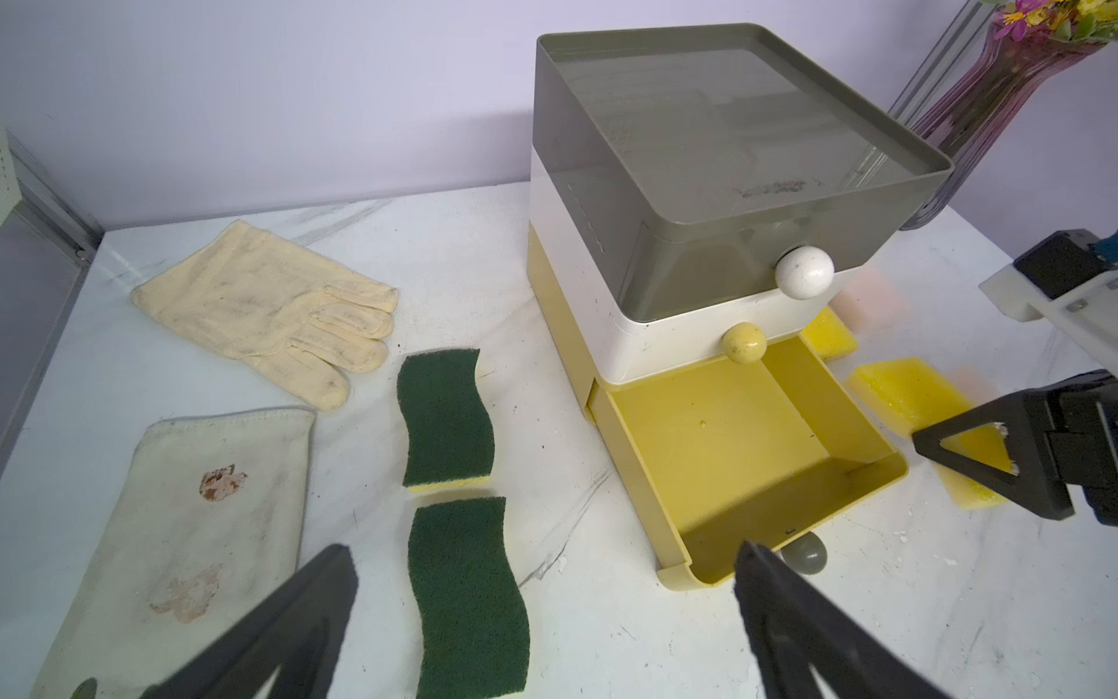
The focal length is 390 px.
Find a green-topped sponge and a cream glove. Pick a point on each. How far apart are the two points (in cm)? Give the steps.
Green-topped sponge: at (437, 389), depth ~ 34.1 cm
Cream glove: at (269, 304), depth ~ 39.5 cm
Gap across the image ~ 19.7 cm
Depth gap = 39.5 - 34.1 = 5.4 cm
Total distance = sqrt(gap across the image**2 + depth gap**2) = sqrt(19.7**2 + 5.4**2) = 20.4 cm
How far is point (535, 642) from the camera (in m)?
0.271
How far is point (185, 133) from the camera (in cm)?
42.1
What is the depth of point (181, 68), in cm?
38.0
